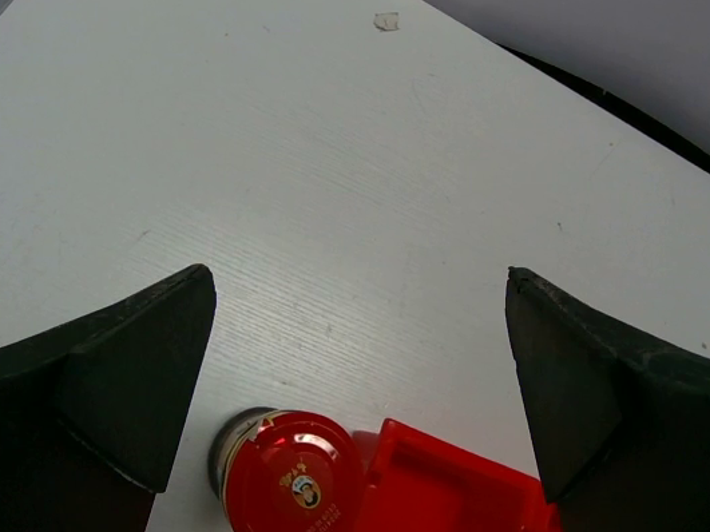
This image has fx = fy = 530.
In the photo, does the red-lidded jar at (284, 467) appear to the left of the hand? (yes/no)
yes
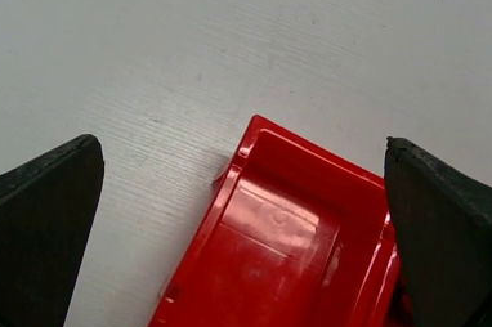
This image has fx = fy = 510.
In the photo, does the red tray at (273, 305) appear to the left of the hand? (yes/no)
no
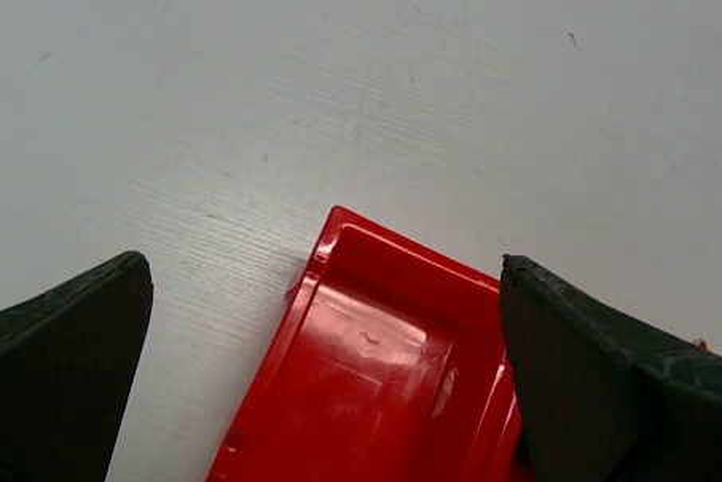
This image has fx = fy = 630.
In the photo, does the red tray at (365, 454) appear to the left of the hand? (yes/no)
no
